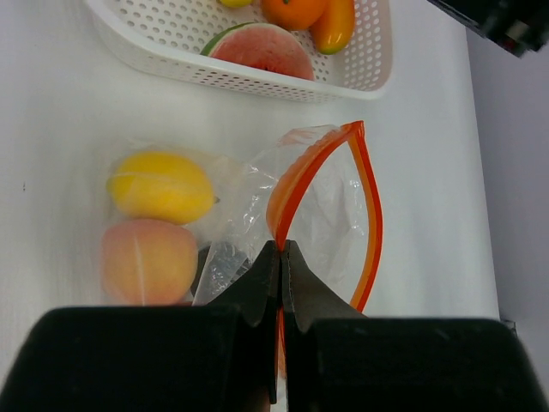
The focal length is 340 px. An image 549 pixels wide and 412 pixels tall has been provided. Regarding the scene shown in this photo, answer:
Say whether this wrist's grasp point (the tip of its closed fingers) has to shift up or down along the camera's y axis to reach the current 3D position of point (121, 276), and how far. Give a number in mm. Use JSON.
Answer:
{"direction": "down", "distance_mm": 33}

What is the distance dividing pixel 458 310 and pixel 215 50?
0.566 meters

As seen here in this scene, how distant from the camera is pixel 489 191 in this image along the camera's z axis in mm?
701

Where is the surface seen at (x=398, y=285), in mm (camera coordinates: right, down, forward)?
(180, 119, 503)

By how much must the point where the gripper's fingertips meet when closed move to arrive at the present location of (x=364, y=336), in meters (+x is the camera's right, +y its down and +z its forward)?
(0.007, -0.006, -0.117)

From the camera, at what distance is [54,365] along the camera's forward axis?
0.031 meters

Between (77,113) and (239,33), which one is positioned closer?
(77,113)

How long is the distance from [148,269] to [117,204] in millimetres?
66

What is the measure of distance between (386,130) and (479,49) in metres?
0.380

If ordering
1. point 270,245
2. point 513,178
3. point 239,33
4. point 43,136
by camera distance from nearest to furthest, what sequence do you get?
1. point 270,245
2. point 43,136
3. point 239,33
4. point 513,178

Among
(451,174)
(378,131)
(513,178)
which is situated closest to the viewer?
(378,131)

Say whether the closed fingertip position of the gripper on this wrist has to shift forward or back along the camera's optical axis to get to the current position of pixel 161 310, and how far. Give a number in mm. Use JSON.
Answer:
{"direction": "back", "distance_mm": 114}

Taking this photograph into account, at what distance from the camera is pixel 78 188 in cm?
28.8

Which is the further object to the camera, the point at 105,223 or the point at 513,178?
the point at 513,178

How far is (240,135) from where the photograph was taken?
0.379 meters

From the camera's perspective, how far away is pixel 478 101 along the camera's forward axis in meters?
0.711

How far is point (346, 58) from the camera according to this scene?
45.9cm

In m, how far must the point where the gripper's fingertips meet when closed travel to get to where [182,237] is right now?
0.147

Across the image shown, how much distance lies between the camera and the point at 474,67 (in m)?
0.712

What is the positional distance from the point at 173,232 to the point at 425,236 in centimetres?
42.8

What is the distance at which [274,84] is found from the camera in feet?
1.110

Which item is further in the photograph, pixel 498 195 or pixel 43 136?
pixel 498 195

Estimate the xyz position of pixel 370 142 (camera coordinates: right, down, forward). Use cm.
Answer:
(13.5, -9.6, 49.6)

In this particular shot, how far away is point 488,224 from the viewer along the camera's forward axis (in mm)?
675

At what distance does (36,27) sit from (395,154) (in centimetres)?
46.4

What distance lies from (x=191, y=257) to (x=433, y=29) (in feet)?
2.059

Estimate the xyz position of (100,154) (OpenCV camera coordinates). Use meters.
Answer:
(-0.161, -0.047, 0.300)
